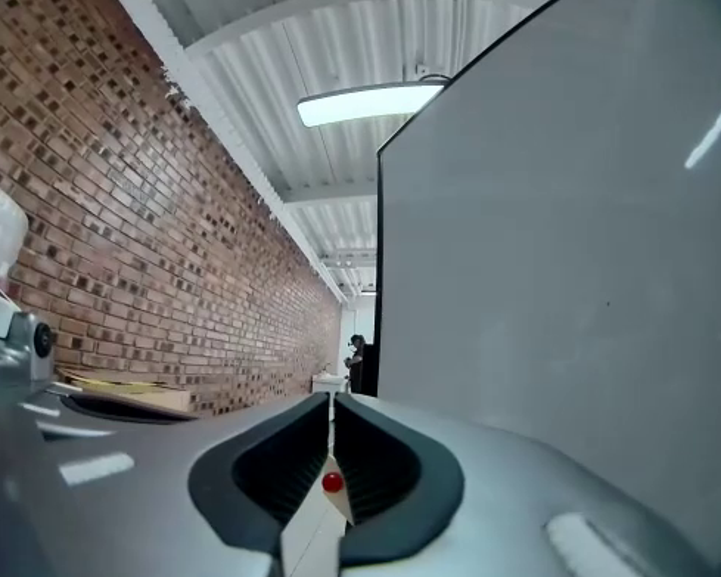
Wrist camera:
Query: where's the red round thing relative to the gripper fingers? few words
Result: between the two dark fingers
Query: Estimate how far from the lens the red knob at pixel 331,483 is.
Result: Roughly 26 centimeters.
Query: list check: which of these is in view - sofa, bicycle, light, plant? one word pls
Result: light
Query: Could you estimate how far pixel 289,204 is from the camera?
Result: Roughly 243 centimeters from the viewpoint.
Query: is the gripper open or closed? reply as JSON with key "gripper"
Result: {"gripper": "closed"}
